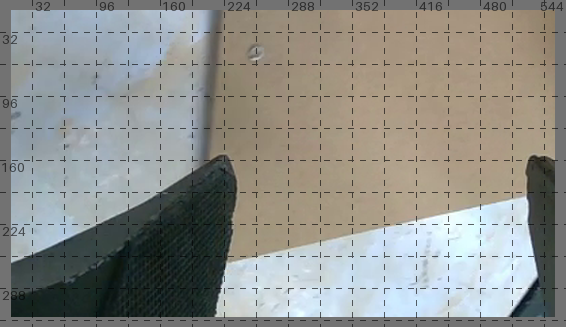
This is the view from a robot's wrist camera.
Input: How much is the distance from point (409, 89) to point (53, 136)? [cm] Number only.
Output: 13.2
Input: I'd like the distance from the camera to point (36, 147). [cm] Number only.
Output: 17.5
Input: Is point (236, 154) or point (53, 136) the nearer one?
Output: point (53, 136)
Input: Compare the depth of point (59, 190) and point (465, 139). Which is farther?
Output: point (465, 139)
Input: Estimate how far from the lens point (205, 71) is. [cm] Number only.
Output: 19.0
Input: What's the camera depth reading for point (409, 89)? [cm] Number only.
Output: 23.5
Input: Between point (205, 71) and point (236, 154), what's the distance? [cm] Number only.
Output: 3.2
